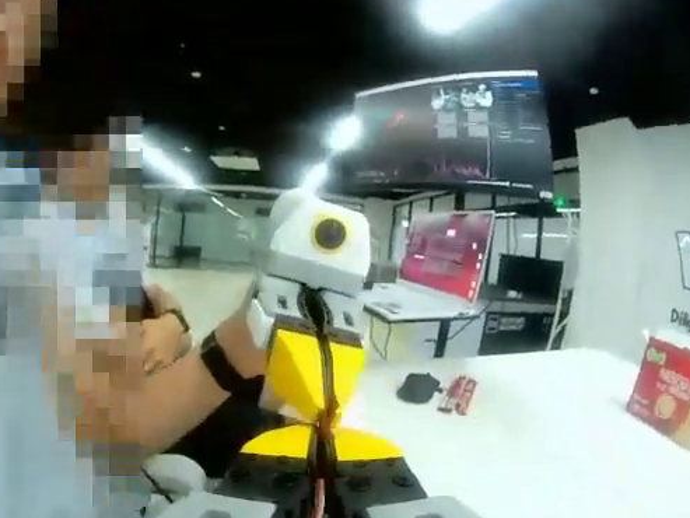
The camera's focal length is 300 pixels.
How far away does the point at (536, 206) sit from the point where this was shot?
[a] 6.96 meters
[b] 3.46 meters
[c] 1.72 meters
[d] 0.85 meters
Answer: b
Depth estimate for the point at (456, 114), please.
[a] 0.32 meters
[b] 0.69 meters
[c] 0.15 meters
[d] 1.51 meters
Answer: b
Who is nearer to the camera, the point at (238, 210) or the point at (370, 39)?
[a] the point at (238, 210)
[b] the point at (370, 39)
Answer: b
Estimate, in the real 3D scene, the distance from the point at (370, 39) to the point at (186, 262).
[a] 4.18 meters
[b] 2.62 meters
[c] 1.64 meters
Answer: a
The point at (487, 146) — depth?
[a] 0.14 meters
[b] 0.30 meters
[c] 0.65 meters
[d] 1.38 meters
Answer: c
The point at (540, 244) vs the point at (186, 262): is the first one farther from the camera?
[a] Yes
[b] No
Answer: b
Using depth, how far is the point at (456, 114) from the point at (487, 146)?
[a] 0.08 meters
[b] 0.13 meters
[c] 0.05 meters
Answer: b
